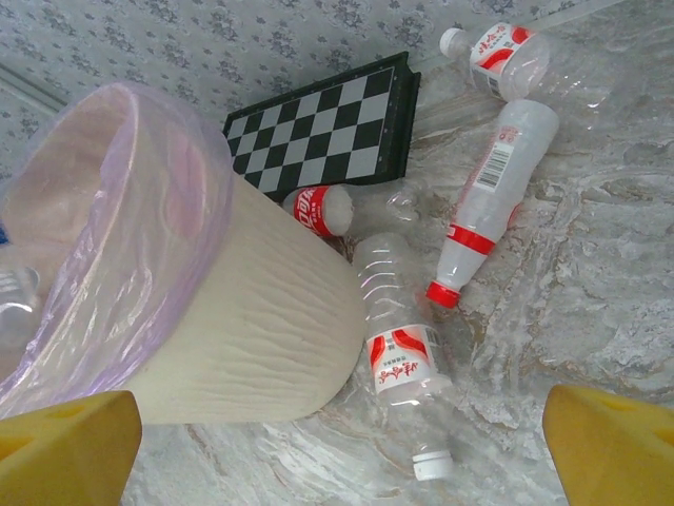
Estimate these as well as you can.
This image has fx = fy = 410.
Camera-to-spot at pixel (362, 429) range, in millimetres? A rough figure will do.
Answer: 416
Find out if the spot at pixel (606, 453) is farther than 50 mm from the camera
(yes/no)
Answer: yes
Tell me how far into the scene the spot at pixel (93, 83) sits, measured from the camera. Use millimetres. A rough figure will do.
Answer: 743
